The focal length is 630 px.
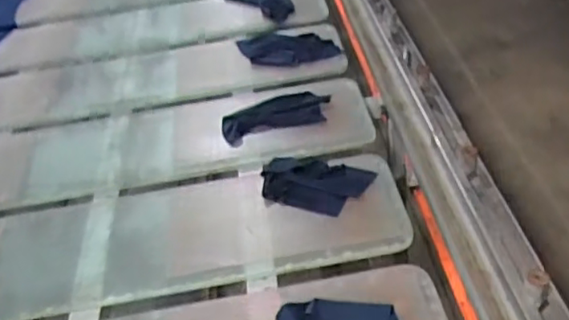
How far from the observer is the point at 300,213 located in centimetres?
87.0

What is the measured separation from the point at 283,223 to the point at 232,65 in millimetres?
409

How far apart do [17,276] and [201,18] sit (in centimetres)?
70.1

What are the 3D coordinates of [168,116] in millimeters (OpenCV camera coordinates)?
(-196, -75, 1084)

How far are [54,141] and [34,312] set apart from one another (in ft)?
1.07

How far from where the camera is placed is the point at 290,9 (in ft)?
4.31

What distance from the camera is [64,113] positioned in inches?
44.81

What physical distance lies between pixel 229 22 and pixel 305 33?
0.683ft

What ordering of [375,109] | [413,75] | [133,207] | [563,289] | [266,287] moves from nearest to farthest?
[266,287] < [133,207] < [413,75] < [375,109] < [563,289]

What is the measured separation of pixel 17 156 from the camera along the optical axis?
3.351ft

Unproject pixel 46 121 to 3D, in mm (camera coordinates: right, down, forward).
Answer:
(-418, -69, 1127)

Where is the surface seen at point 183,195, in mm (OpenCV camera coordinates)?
(-147, 52, 932)

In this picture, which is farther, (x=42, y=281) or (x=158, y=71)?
(x=158, y=71)

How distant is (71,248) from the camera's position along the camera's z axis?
0.87 m

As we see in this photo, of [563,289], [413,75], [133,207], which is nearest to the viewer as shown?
[133,207]

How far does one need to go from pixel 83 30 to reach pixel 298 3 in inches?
18.30

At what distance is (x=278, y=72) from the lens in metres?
1.13

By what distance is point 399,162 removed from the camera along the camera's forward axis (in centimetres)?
118.6

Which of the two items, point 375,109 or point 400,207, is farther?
point 375,109

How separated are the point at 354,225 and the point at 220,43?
543mm

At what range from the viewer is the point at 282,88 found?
3.590ft

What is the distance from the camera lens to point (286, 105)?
3.461 feet

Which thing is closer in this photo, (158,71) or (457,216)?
(457,216)
